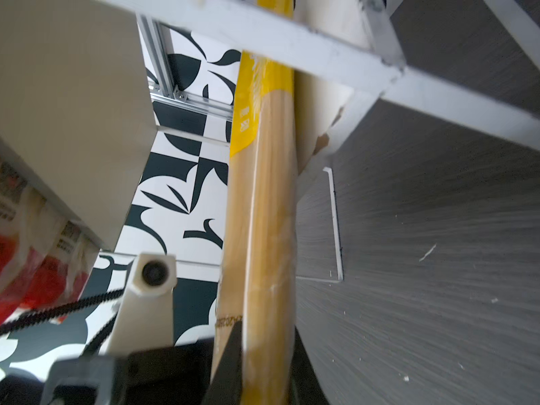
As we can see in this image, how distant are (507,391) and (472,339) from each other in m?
0.031

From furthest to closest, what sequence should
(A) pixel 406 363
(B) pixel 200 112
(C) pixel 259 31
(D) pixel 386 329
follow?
(B) pixel 200 112, (D) pixel 386 329, (A) pixel 406 363, (C) pixel 259 31

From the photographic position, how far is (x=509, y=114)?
0.293ft

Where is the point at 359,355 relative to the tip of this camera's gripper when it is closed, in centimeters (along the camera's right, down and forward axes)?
(11.6, 13.3, 19.5)

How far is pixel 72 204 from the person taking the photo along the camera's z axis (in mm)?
189

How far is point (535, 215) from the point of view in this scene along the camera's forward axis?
151 mm

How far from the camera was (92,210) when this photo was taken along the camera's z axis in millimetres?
222

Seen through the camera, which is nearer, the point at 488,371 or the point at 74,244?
the point at 488,371

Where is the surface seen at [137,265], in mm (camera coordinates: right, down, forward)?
(-109, 49, 187)

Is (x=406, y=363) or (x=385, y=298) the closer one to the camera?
(x=406, y=363)

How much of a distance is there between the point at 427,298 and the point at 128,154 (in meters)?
0.363

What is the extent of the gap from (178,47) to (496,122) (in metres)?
0.596

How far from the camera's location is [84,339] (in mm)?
543

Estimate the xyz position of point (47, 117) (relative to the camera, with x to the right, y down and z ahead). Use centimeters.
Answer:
(-14.6, -5.3, 15.0)

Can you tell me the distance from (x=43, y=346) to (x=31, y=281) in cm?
55.6

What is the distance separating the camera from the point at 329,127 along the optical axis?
0.337 feet

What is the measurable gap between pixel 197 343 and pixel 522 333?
0.228 m

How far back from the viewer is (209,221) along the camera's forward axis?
659 millimetres

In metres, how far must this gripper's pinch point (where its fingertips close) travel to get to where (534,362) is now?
0.177

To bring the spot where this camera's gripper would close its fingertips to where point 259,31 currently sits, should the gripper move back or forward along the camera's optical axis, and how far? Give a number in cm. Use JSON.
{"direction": "back", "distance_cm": 2.3}

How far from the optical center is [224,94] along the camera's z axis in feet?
2.133

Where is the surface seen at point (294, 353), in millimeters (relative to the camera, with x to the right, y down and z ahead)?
(8, 43, 68)

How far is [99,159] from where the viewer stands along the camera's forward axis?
0.220m

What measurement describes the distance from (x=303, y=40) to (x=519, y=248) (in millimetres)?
198

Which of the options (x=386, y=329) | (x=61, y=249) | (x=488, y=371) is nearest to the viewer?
(x=488, y=371)

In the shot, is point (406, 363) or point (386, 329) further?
point (386, 329)

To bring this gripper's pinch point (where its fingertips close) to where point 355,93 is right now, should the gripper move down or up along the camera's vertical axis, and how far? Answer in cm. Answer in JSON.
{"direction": "up", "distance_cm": 9.0}
